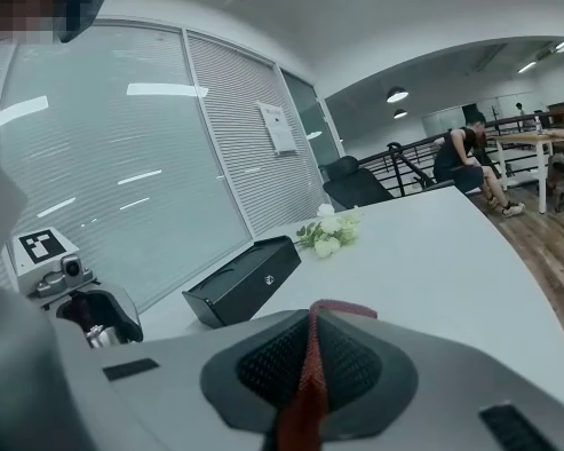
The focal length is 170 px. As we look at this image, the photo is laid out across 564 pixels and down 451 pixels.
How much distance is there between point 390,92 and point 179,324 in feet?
16.01

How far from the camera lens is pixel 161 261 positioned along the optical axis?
2.366 feet

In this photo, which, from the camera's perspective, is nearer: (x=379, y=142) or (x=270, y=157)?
(x=270, y=157)

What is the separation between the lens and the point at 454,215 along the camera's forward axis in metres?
0.28

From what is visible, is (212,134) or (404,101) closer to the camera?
(212,134)

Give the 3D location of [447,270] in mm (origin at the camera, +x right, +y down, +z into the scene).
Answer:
(240, 68, 180)

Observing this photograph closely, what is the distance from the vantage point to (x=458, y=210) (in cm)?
29.5

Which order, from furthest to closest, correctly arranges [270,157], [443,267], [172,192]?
1. [270,157]
2. [172,192]
3. [443,267]

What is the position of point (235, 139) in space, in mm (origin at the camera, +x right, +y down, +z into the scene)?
(-330, -581, 1113)

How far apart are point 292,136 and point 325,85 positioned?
5.678 feet

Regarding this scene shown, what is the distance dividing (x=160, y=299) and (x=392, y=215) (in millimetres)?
945

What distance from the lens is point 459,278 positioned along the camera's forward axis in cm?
15.6

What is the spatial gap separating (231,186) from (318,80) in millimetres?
2686

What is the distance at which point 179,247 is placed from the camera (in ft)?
2.58

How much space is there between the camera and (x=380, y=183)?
117.1cm

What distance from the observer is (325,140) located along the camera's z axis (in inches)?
89.52

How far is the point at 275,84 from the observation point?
5.170 feet

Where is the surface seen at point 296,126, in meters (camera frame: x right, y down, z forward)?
(0.133, -1.063, 1.712)

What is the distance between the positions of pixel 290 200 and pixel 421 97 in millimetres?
4291

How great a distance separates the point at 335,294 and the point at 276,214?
1035 millimetres

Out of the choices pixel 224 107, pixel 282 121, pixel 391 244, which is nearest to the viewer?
pixel 391 244

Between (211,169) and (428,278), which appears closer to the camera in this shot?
(428,278)

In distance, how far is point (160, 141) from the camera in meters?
0.77
